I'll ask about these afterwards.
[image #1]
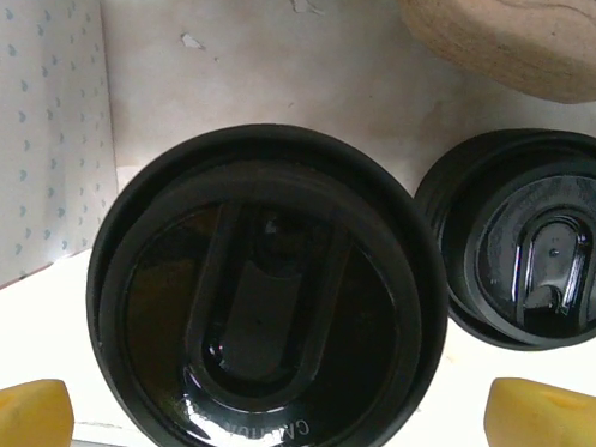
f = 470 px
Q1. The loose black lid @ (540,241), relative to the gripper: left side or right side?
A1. right

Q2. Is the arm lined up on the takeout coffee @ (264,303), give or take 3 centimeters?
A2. yep

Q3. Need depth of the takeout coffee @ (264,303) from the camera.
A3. approximately 10.3 centimeters

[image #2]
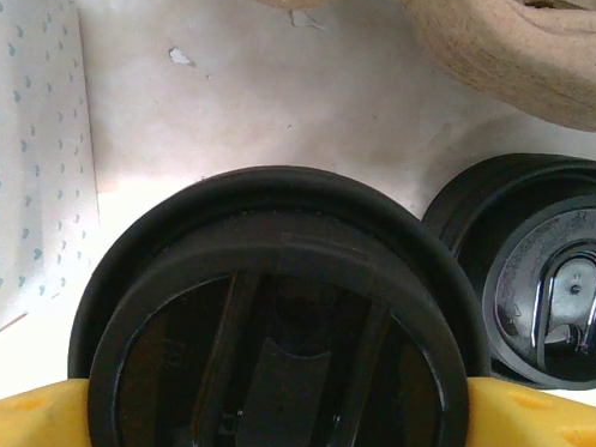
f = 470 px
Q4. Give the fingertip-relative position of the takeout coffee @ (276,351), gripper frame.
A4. left by 0.1 centimeters, up by 1.9 centimeters and back by 0.7 centimeters

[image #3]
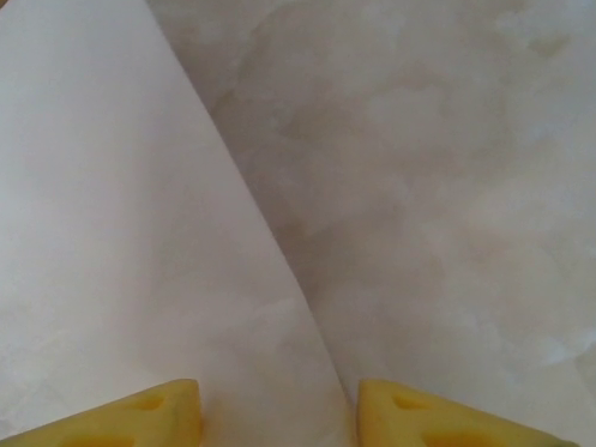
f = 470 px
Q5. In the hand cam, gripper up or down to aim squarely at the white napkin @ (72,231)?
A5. up

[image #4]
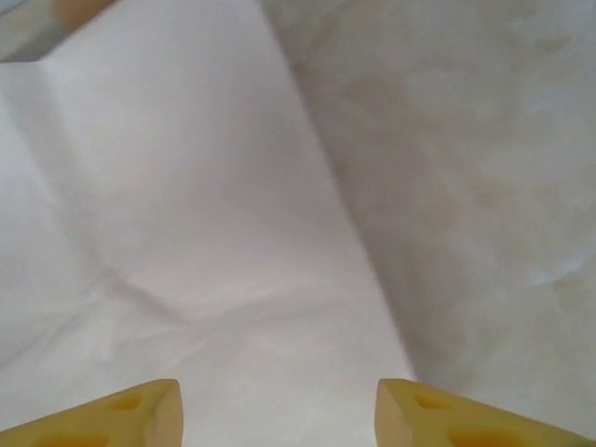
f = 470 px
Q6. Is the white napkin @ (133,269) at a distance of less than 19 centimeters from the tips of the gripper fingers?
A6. yep

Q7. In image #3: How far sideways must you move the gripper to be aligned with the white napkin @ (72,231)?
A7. left by 5.8 centimeters

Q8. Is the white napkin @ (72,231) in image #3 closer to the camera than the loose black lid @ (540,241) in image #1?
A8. yep

